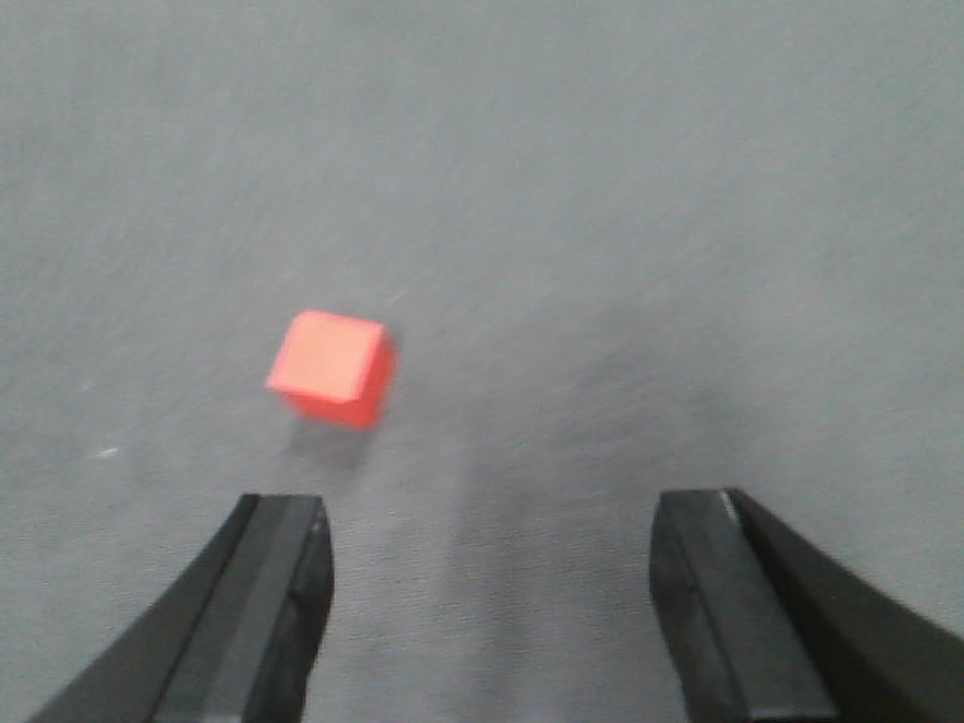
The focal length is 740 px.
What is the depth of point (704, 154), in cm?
38.5
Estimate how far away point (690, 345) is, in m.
0.336
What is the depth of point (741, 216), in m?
0.366
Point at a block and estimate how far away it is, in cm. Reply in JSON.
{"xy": [332, 368], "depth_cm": 30.5}
